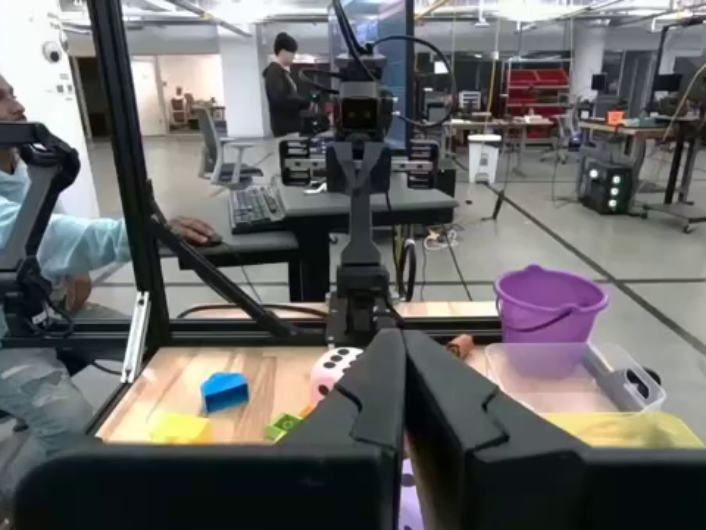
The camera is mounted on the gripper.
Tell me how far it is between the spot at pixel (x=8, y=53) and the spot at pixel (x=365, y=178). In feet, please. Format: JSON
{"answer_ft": 13.5}
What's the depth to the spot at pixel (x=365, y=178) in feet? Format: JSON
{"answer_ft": 1.7}
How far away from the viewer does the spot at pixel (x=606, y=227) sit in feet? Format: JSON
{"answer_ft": 14.3}
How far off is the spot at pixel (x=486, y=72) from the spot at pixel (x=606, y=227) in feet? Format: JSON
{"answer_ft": 7.1}
